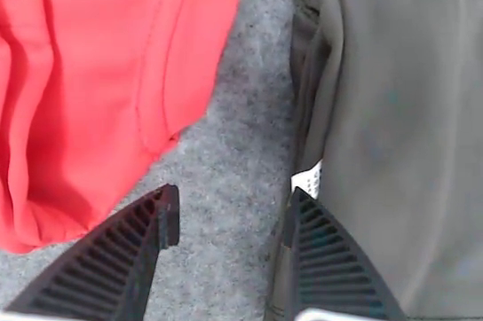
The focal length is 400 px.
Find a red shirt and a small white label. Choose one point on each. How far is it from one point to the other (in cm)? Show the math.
Red shirt: pixel (71, 36), depth ≈ 14.5 cm
Small white label: pixel (306, 180), depth ≈ 14.3 cm
Offset in the image plane ≈ 9.9 cm
Depth offset = 14.5 - 14.3 = 0.2 cm
Total distance = √(offset in the image plane² + depth offset²) = √(9.9² + 0.2²) = 9.9 cm
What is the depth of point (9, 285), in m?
0.171
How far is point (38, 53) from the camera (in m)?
0.143
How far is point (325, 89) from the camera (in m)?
0.135
